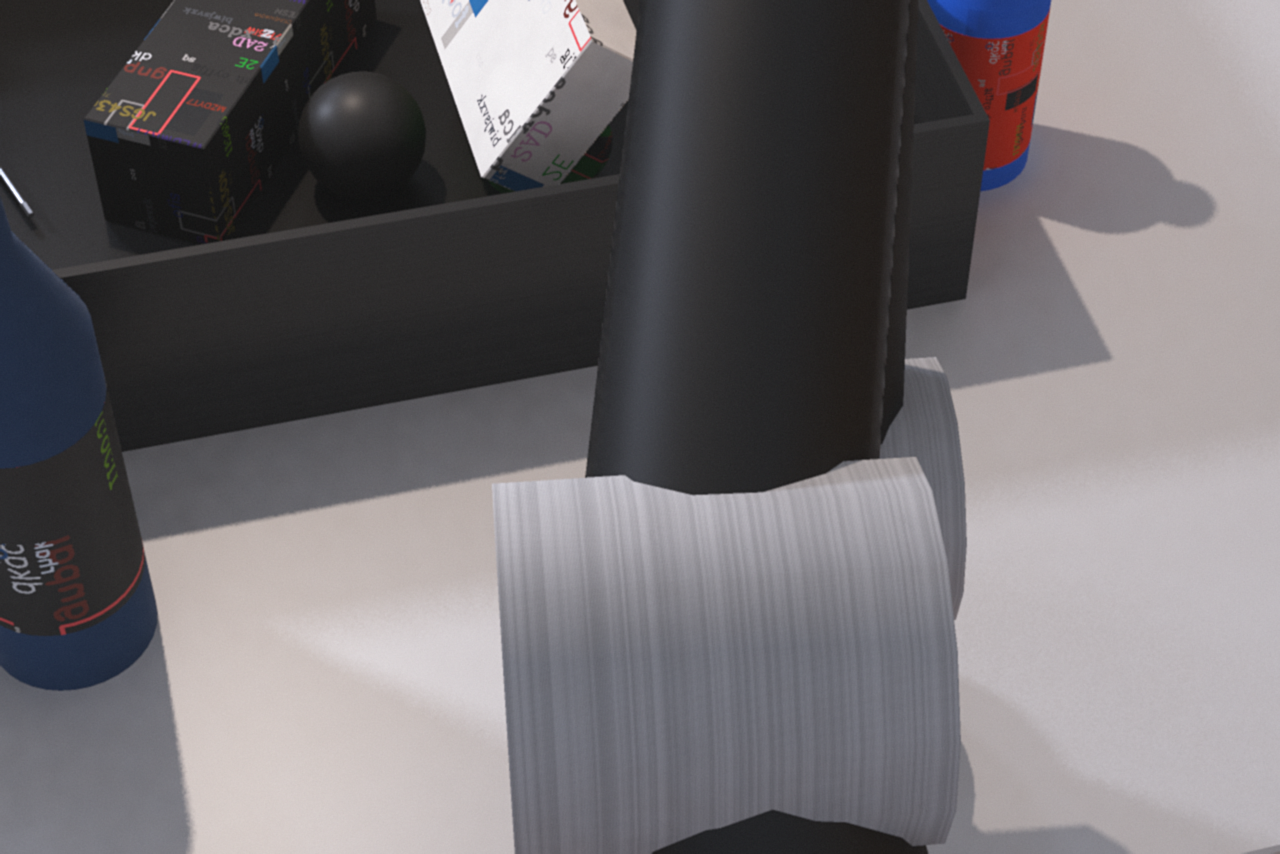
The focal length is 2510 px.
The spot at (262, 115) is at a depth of 132 centimeters.
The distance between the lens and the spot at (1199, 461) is 121 centimeters.
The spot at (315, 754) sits 110 centimeters from the camera.
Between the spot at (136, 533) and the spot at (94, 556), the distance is 3 centimeters.
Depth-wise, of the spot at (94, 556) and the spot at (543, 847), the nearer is the spot at (543, 847).
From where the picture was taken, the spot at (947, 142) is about 120 centimeters away.
